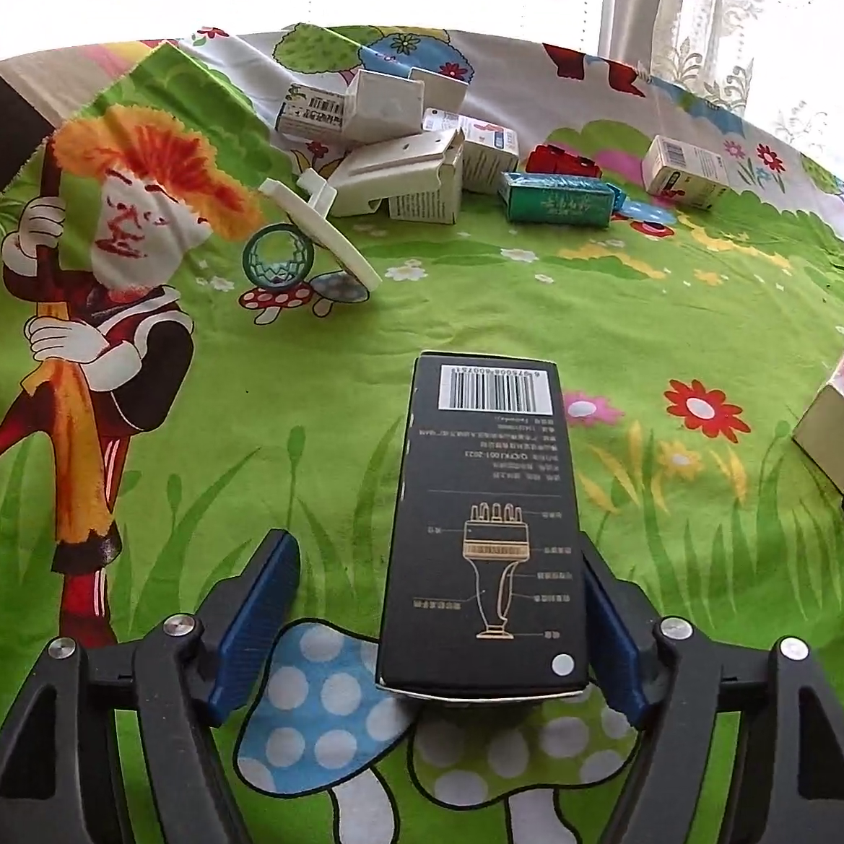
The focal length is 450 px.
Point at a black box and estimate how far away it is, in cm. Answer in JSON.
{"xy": [483, 619], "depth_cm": 8.0}
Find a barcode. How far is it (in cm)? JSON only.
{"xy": [467, 387], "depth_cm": 11.6}
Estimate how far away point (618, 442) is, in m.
0.147
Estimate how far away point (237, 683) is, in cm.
7.0
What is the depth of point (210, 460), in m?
0.143
